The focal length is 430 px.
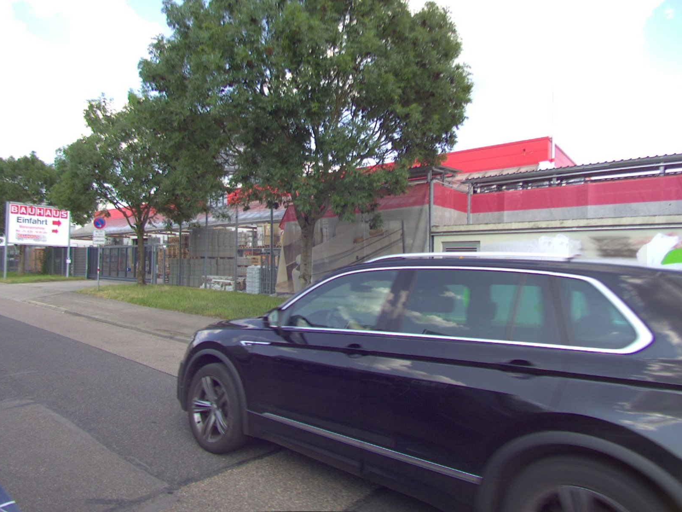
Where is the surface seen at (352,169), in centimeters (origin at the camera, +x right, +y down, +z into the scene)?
(30, -222, 1133)

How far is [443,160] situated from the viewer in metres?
13.5

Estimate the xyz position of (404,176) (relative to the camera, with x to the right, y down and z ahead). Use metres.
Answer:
(1.41, -1.73, 9.71)

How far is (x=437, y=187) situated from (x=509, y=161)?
1502 centimetres

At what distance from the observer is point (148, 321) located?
11389 millimetres

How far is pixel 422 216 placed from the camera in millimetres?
14025

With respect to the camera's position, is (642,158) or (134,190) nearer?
(642,158)

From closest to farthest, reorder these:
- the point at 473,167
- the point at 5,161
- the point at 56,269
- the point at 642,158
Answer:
the point at 642,158, the point at 473,167, the point at 5,161, the point at 56,269

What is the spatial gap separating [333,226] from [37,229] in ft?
87.2

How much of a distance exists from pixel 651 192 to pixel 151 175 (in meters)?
18.2

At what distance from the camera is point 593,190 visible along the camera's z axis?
13.9 metres

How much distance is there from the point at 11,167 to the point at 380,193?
33.1 m

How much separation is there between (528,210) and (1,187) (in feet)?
114

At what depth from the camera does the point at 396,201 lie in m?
14.5

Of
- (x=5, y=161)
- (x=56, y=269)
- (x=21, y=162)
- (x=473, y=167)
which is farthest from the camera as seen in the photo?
(x=56, y=269)

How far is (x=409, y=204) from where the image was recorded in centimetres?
1425

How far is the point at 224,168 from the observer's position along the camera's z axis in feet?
43.7

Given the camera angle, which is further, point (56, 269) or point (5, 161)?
point (56, 269)

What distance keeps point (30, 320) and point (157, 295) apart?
591 cm

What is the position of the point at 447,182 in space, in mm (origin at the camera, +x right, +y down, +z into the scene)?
(3649, -2439, 14911)

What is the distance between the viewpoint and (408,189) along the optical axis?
423 inches

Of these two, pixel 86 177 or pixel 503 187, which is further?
pixel 86 177

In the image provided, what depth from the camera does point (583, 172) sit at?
46.9 feet
